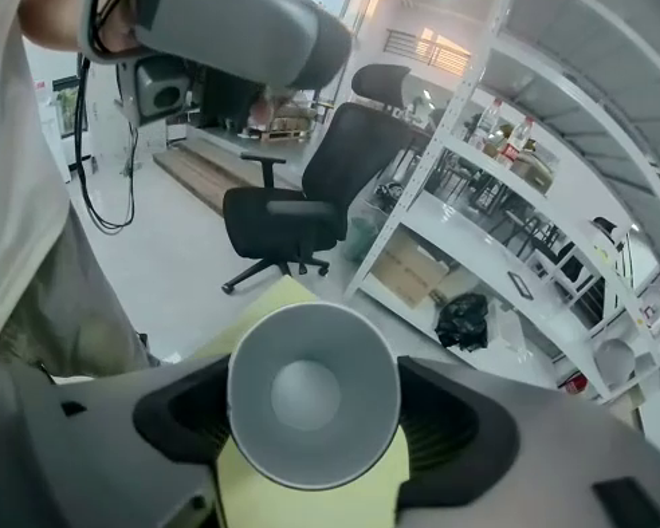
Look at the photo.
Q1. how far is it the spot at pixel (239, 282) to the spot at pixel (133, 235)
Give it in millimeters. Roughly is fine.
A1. 961

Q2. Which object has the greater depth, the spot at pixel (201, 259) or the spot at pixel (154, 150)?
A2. spot at pixel (154, 150)

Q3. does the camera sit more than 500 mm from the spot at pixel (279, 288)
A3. No

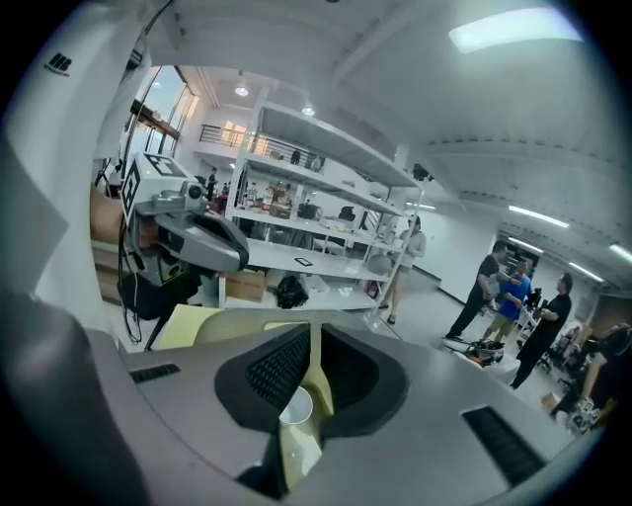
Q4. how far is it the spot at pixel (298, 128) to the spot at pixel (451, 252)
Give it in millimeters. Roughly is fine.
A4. 5761

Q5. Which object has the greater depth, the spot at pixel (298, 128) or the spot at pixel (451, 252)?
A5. spot at pixel (451, 252)

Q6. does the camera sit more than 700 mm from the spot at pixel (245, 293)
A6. Yes

